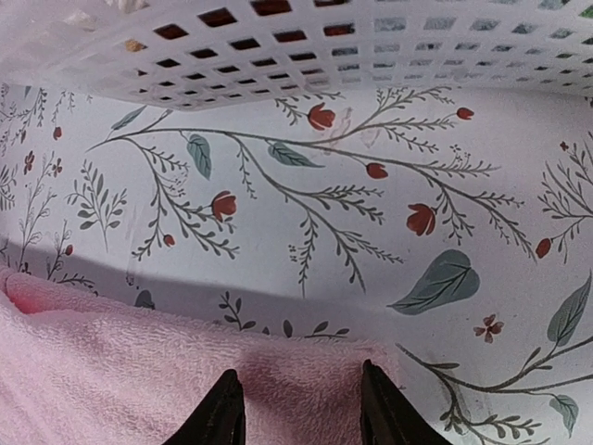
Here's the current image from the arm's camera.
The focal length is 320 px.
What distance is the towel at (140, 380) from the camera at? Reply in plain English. The towel at (140, 380) lies at roughly 0.103 m from the camera.
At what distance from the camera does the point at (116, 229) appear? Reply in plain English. The point at (116, 229) appears at a camera distance of 0.139 m.
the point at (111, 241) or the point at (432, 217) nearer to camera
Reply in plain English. Comparing how far the point at (111, 241) and the point at (432, 217) are from the camera, the nearer is the point at (432, 217).
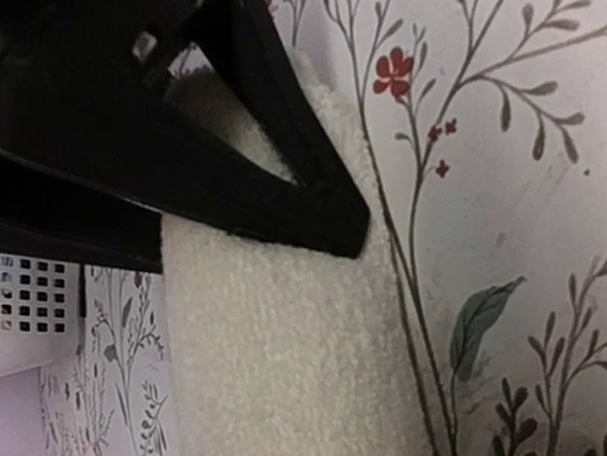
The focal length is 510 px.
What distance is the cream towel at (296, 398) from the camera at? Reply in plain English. The cream towel at (296, 398) lies at roughly 0.090 m from the camera.
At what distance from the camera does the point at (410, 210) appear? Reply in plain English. The point at (410, 210) appears at a camera distance of 0.125 m.
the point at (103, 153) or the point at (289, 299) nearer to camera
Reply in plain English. Comparing how far the point at (103, 153) and the point at (289, 299) are from the camera, the nearer is the point at (103, 153).
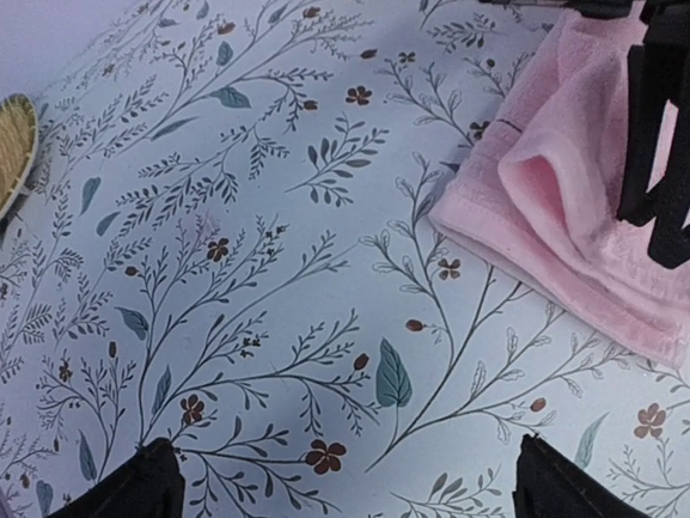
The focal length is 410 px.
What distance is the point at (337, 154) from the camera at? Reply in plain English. The point at (337, 154) lies at roughly 0.231 m from the camera.
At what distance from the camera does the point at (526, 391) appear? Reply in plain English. The point at (526, 391) appears at a camera distance of 0.171 m.
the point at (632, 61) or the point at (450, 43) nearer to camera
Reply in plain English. Comparing how far the point at (632, 61) and the point at (450, 43) are from the camera, the nearer is the point at (632, 61).
